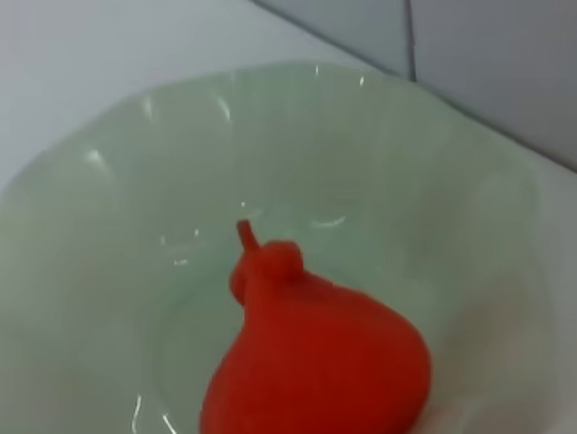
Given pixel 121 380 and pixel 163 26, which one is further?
pixel 163 26

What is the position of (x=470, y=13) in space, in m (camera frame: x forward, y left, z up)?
(0.420, -0.077, 0.086)

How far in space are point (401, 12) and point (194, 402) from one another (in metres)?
0.204

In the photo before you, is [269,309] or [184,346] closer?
[269,309]

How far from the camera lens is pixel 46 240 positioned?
390 millimetres

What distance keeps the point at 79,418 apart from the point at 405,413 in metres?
0.117

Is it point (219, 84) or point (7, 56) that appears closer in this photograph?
point (219, 84)

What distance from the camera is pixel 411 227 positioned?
403mm

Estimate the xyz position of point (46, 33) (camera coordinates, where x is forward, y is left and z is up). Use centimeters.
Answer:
(55.7, 13.4, 10.2)

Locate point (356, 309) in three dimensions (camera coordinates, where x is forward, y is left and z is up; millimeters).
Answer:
(321, -22, -30)

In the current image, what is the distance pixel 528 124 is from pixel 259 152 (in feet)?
0.396

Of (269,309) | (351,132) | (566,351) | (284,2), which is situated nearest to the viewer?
(269,309)

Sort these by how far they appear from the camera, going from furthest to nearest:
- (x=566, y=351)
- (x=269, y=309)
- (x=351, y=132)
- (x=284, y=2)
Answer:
(x=284, y=2)
(x=351, y=132)
(x=566, y=351)
(x=269, y=309)

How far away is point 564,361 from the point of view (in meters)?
0.367

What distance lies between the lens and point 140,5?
1.843ft

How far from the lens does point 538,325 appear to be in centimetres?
35.2

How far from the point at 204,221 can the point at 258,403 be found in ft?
0.433

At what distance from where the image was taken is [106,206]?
40.5 cm

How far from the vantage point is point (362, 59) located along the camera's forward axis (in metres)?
0.504

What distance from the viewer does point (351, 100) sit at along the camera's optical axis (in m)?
0.417

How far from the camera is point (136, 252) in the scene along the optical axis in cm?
40.9

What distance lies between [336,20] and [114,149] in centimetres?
15.0
